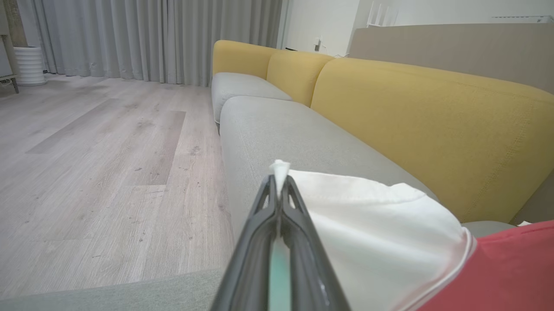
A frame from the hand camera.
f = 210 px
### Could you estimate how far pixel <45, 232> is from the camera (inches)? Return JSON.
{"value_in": 26.0}

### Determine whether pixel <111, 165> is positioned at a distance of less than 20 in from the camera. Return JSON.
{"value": false}

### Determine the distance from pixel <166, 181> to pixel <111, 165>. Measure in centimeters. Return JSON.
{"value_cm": 32.2}

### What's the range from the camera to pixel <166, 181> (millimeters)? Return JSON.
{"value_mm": 1007}

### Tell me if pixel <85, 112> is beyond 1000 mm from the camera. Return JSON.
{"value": true}

